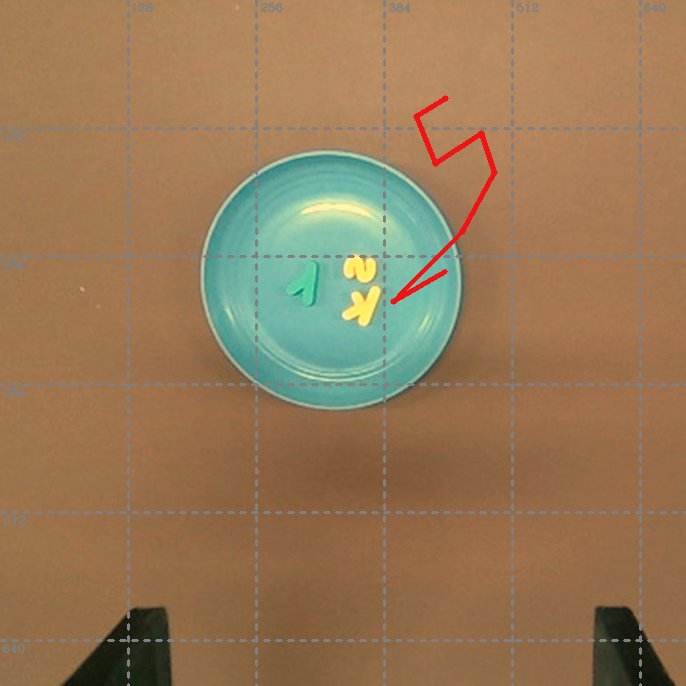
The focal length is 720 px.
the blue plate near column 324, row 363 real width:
20 cm
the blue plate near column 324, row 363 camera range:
58 cm
